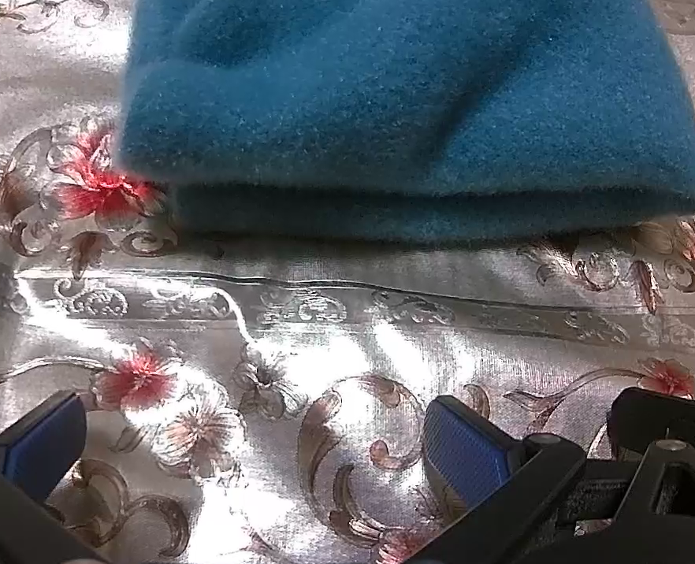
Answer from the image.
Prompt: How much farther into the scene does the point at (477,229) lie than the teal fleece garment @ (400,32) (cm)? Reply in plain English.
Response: Depth-wise, the point at (477,229) exceeds the teal fleece garment @ (400,32) by 3.3 cm.

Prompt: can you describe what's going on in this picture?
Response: a folded piece of teal fuzzy fabric is lying on a shiny, silvery cloth with red and white flowers and brown swirls. the open jaws of a black gripper with blue pads show at the bottom, and bright light is reflecting off the cloth.

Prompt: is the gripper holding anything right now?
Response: no, its jaws are open and there's nothing between them but the patterned cloth behind.

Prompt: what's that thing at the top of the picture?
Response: it's a folded piece of teal, fleece-like fabric.

